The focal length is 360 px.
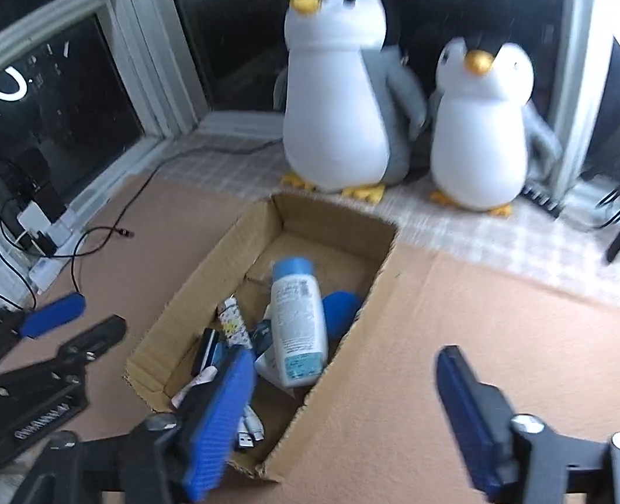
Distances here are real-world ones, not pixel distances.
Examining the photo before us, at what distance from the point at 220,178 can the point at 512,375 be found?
0.496m

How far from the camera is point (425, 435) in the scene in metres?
0.264

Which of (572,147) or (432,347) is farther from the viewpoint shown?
(572,147)

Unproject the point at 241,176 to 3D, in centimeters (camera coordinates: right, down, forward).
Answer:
(-11.1, -12.0, 56.2)

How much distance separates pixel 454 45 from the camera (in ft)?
1.020

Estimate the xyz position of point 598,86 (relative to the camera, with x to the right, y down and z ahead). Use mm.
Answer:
(315, -189, 277)

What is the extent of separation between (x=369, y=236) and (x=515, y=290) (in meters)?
0.166

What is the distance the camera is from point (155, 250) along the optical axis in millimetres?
485

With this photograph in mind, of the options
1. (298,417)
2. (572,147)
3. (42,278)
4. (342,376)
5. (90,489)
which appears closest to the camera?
(90,489)

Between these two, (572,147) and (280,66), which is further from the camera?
(280,66)

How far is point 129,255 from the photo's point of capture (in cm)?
49.3

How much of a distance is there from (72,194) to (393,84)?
1.991 ft

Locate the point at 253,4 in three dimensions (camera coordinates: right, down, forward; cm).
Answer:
(-9.9, -39.4, 47.8)

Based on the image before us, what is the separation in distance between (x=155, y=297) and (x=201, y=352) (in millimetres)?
131

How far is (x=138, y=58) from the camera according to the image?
57.3 centimetres

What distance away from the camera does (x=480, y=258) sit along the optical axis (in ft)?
1.217

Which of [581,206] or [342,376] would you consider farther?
[581,206]

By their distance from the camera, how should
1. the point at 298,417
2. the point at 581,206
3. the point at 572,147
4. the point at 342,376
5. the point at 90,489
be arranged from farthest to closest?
the point at 581,206 → the point at 572,147 → the point at 342,376 → the point at 298,417 → the point at 90,489

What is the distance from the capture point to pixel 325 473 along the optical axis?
0.260 m

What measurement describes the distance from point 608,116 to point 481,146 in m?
0.198

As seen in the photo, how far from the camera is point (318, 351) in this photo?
28.6 centimetres

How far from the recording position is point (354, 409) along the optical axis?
293 mm
